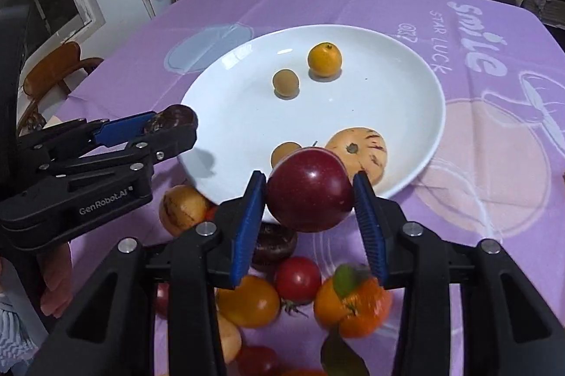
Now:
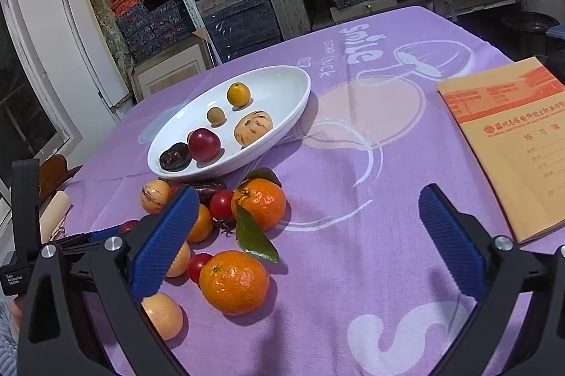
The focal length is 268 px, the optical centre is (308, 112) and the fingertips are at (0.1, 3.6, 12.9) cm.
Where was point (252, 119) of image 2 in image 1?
[364, 147]
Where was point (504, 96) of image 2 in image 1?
out of view
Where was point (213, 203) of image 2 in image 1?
[284, 282]
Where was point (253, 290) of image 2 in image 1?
out of view
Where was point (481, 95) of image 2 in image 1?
out of view
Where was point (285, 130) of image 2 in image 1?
[406, 180]
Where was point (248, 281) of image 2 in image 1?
out of view
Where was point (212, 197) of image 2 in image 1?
[282, 266]
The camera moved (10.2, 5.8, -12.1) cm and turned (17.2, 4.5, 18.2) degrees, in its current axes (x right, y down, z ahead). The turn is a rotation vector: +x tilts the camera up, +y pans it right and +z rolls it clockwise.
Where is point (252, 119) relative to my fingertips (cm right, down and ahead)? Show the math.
Same point in image 1: (364, 147)
Lens distortion: small
Corrected for the turn = (364, 147) rotated by (-17.2, -4.5, -18.2) degrees = (368, 214)
Disparity in x = 368 - 252 = 116 px
Pixels from centre = 368 - 308 = 60 px
Depth = (focal length * move right - pixels from centre * move ahead) / disparity = (268 * 10.2 - 60 * (-12.1)) / 116 = (2733.6 - (-726)) / 116 = 3459.6 / 116 = 29.8 cm
Right of the camera = (x - centre x) * depth / focal length = (252 - 308) * 29.8 / 268 = -6.2 cm
Down from the camera = (y - centre y) * depth / focal length = (119 - 112) * 29.8 / 268 = 0.8 cm
From the fingertips = (right, down, depth) - fingertips = (-6.2, 0.8, 29.8) - (0.1, 3.6, 12.9) = (-6.3, -2.8, 16.9) cm
Would the fingertips close on that exact spot? no
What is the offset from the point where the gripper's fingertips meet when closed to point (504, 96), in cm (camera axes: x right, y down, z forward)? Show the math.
Same point in image 1: out of view, so can't triangulate
Depth by eye: about 23.2 cm
Right of the camera: about 21.2 cm
Down from the camera: about -1.7 cm
From the fingertips = (right, down, depth) - fingertips = (21.2, -1.7, 23.2) - (0.1, 3.6, 12.9) = (21.1, -5.3, 10.3) cm
Would the fingertips close on that exact spot? no
